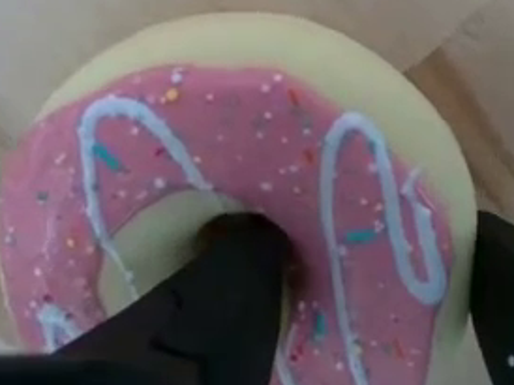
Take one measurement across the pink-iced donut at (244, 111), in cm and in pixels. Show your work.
True size ≈ 7.3 cm
Edge pixels: (41, 118), (461, 331)
Apparent size = √((461 − 41)² + (331 − 118)²) = 471 px
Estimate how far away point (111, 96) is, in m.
0.086
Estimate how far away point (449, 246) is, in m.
0.092
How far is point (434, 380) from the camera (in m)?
0.098
